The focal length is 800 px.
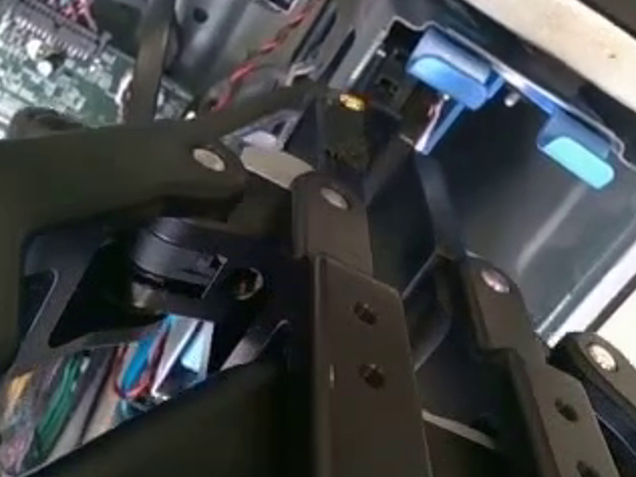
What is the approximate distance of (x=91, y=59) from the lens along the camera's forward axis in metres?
0.29

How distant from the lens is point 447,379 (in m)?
0.11

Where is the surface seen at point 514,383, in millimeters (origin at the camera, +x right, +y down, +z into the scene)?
(23, 17, 95)

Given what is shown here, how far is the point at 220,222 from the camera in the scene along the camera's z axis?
10.7 cm

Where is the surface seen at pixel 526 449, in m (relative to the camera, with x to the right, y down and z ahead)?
(0.023, 0.023, 0.086)

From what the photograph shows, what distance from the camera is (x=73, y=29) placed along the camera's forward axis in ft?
0.94

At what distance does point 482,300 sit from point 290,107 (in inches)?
2.17

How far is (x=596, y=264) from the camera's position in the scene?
0.18 m

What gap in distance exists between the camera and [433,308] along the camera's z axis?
120 mm

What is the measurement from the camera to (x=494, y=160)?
0.24 metres

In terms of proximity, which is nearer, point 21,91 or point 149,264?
point 149,264

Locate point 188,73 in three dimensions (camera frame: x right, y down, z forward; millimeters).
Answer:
(-50, -64, 308)

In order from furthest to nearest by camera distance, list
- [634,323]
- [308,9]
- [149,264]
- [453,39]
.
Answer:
[634,323] > [308,9] > [453,39] > [149,264]

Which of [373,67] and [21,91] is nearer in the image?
[373,67]

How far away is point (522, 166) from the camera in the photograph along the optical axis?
23.2cm

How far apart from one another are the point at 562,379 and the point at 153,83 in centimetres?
14.4

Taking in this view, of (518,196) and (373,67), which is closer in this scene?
(373,67)

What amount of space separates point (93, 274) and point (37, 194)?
0.058 ft

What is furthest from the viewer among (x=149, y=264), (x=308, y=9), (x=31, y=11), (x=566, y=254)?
(x=31, y=11)

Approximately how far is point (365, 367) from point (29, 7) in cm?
24.7

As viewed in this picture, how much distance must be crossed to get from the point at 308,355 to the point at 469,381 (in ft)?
0.10

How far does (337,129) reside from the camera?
0.14 meters
